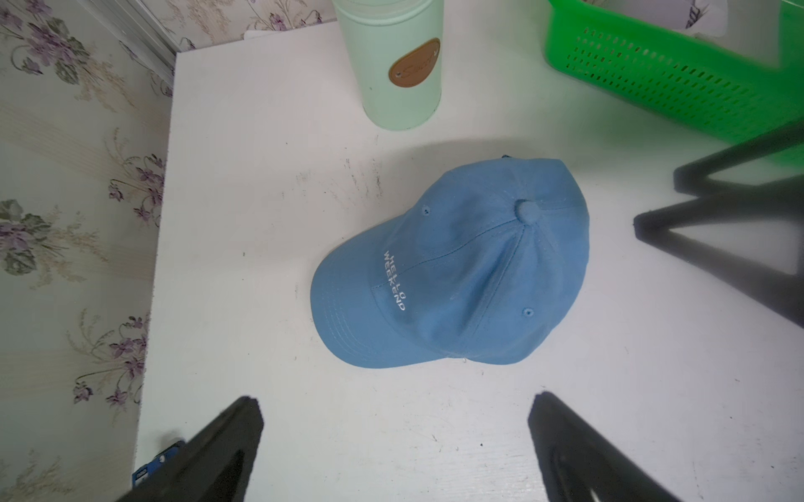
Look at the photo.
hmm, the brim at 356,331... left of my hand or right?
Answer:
The brim at 356,331? left.
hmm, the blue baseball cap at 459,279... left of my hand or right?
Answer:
The blue baseball cap at 459,279? right.
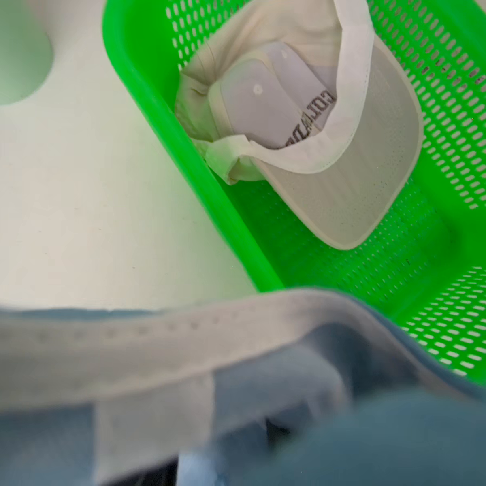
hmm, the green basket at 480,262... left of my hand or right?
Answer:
The green basket at 480,262? right.
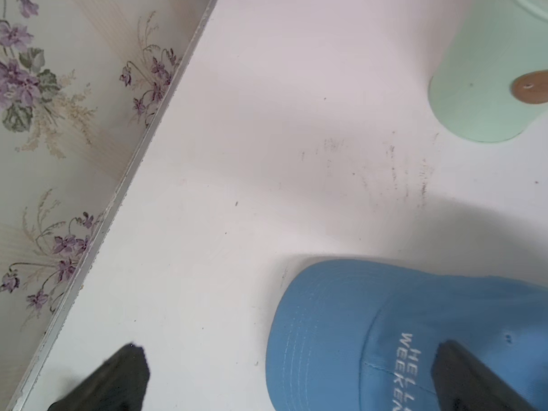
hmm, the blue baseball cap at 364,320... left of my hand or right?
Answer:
The blue baseball cap at 364,320? right.
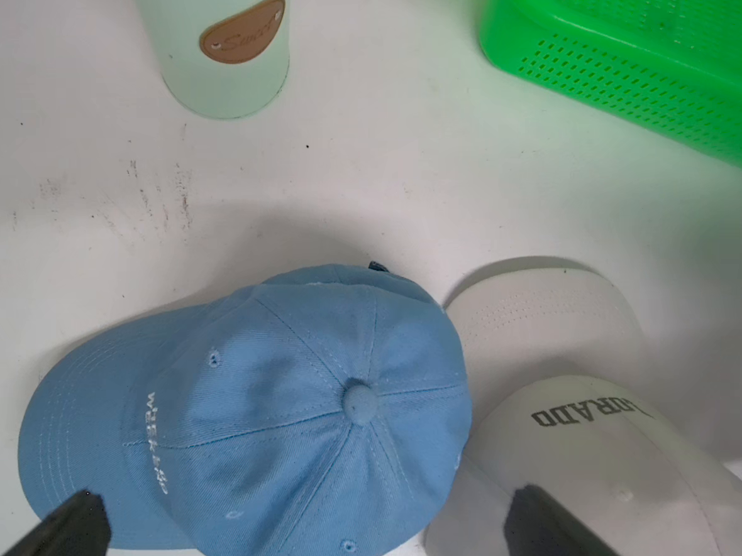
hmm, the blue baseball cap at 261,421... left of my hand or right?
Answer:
The blue baseball cap at 261,421? left.
